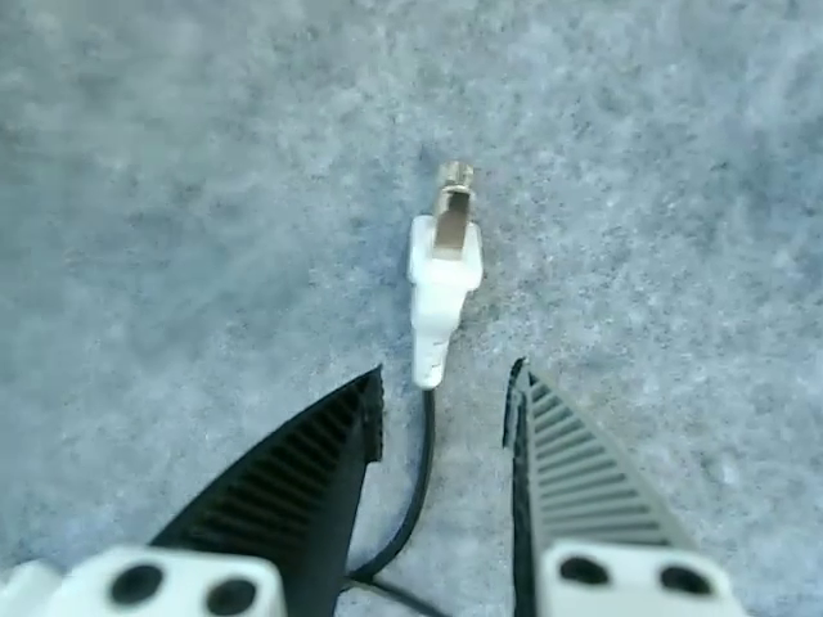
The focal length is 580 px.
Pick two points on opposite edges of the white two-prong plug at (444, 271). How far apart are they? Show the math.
True size: about 4.9 cm
Opposite edges: (444, 166), (444, 363)
Size in pixels = 363 - 166 = 197 px
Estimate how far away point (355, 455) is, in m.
0.11
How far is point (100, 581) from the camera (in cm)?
7.0
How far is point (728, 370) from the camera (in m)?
0.15
